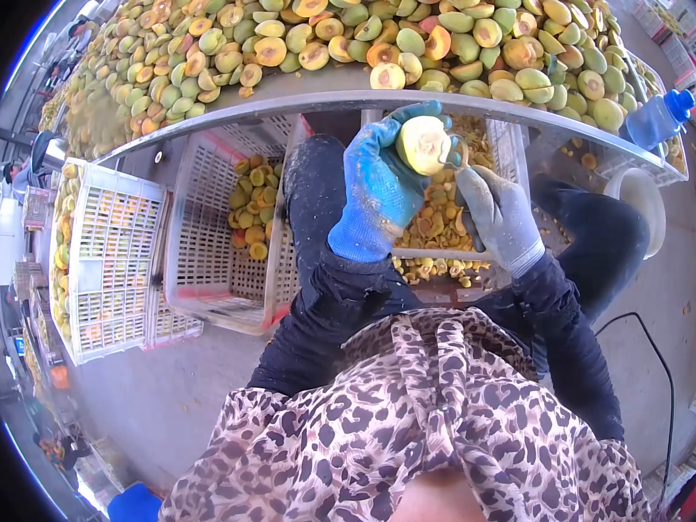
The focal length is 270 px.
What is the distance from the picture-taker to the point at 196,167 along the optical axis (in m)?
0.642

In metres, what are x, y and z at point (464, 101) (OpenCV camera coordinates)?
(0.164, -0.235, 0.312)

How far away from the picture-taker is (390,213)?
24.0 centimetres

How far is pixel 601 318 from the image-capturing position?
28.0cm

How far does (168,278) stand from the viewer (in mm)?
590

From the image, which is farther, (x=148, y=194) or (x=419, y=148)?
(x=148, y=194)

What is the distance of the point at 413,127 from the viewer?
22.4 cm

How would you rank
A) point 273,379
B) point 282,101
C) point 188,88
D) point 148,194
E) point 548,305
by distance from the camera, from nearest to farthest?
point 548,305, point 273,379, point 282,101, point 188,88, point 148,194

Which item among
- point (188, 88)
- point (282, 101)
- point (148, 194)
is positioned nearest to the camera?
point (282, 101)

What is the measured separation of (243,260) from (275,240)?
1.312ft

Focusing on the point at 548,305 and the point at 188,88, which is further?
the point at 188,88

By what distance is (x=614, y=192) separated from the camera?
41.3cm

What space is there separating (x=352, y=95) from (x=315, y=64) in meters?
0.147

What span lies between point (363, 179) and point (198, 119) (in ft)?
1.428

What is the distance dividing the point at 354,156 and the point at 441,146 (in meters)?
0.093

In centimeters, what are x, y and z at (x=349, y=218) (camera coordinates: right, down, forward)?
(0.1, -3.8, 23.9)

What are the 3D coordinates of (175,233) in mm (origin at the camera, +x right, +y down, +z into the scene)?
(-461, -70, 603)

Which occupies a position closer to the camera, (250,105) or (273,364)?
(273,364)

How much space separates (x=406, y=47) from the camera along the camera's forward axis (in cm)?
32.9

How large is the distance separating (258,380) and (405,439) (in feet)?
0.602

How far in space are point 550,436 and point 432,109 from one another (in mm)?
308

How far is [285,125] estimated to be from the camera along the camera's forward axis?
63.6 cm

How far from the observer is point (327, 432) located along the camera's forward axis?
0.159m
